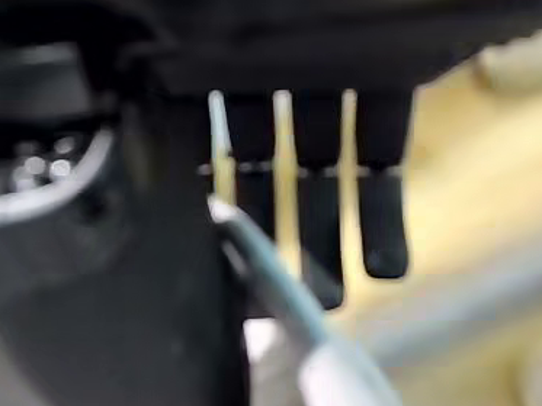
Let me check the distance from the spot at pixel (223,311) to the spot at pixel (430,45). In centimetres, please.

About 5.2 centimeters.

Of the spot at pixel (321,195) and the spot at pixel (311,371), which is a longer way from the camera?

The spot at pixel (321,195).

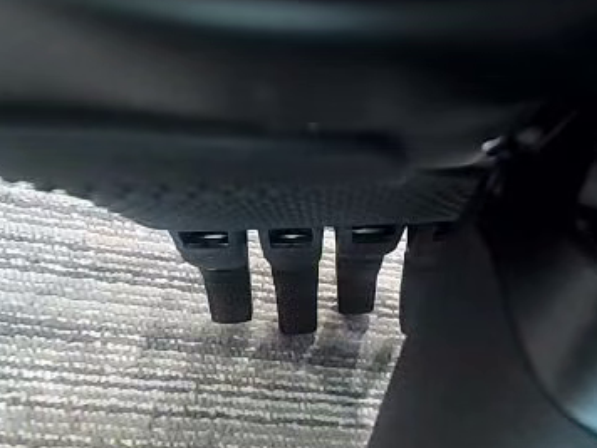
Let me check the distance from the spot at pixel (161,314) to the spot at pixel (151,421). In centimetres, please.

About 4.1 centimeters.

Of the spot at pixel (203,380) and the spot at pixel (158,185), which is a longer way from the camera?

The spot at pixel (203,380).

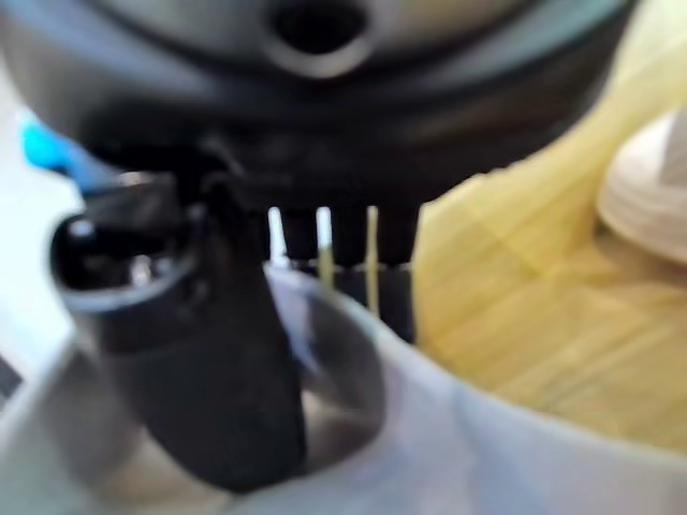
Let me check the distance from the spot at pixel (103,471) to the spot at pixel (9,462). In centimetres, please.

About 2.1 centimeters.

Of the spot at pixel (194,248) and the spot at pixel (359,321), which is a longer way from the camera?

The spot at pixel (359,321).

